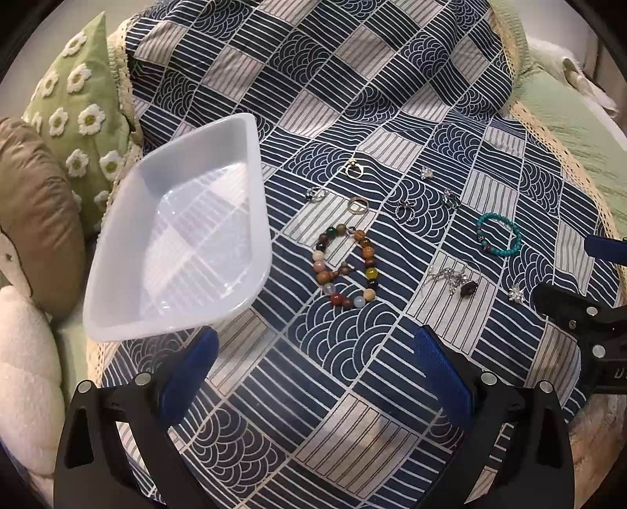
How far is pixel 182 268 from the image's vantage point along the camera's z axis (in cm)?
24.6

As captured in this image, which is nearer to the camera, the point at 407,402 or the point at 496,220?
the point at 407,402

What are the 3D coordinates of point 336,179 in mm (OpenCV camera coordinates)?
(27, -95, 274)

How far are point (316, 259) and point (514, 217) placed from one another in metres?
0.24

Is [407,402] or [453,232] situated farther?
[453,232]

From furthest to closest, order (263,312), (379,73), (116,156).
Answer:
1. (379,73)
2. (116,156)
3. (263,312)

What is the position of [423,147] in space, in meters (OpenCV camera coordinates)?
(0.153, -0.156, 0.284)

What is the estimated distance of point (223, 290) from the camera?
0.23 meters

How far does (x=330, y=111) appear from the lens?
332mm

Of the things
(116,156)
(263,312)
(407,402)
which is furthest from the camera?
(116,156)

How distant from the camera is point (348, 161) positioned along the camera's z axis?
0.29m

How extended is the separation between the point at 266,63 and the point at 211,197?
0.22 meters

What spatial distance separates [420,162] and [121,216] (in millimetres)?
390

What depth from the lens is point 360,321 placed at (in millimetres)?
190

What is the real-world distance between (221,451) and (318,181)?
30.4 cm

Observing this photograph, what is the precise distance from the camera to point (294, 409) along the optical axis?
0.17m

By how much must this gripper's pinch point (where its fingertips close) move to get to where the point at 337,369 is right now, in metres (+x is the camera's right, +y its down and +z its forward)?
(0.020, 0.051, 0.045)

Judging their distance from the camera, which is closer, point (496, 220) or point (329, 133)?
point (496, 220)

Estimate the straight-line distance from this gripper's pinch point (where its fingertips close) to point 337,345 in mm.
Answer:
66

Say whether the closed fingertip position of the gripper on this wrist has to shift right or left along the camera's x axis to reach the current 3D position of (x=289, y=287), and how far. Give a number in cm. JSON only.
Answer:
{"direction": "left", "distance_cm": 2.0}

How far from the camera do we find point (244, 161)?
32.1 cm

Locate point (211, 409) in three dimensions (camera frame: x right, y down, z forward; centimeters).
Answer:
(-9.0, 13.3, 17.0)

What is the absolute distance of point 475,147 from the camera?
0.882 feet

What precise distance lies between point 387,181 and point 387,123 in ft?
0.43

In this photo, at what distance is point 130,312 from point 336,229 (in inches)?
9.63

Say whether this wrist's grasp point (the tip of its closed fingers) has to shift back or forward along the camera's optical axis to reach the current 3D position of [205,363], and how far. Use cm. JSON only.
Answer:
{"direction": "back", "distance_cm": 4.0}

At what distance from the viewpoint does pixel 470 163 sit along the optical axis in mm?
261
